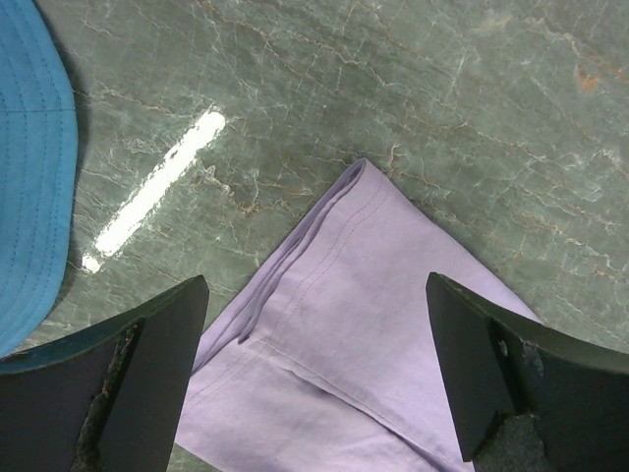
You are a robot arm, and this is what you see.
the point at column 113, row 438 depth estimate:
3.3 inches.
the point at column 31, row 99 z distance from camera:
7.4 inches.
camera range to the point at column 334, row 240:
9.6 inches.
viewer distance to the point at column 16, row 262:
8.0 inches.
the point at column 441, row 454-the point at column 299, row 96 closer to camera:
The point at column 299, row 96.
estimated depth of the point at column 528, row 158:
10.1 inches.
